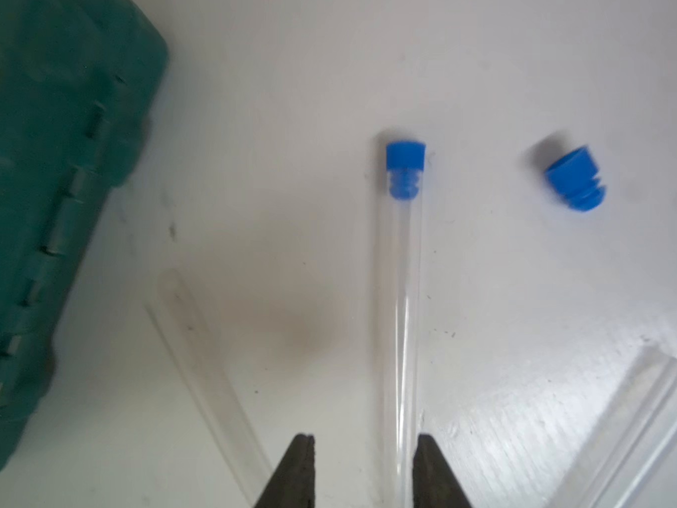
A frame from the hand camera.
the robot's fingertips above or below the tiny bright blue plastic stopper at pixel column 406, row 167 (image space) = below
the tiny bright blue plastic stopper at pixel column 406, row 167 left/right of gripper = right
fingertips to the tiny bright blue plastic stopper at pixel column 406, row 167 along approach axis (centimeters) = 7
